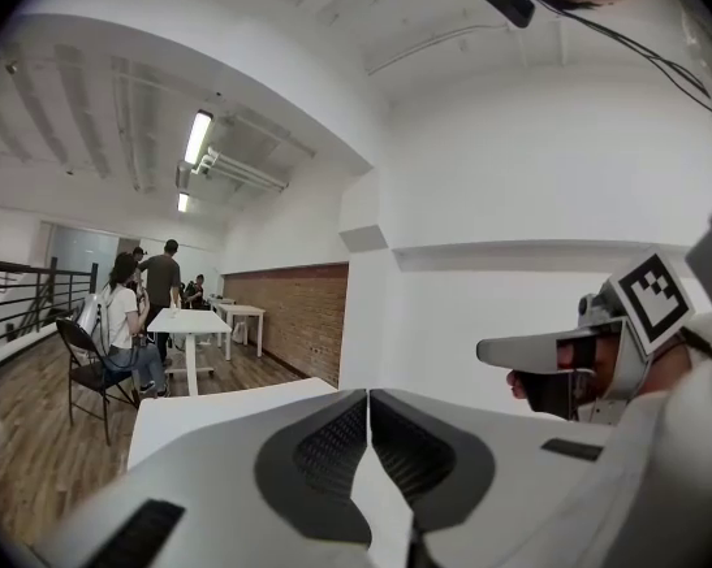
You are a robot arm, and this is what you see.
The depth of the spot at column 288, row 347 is 2.25 metres.
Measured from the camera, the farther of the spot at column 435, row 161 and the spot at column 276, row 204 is the spot at column 276, row 204.
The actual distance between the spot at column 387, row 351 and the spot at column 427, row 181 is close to 1.20 metres.
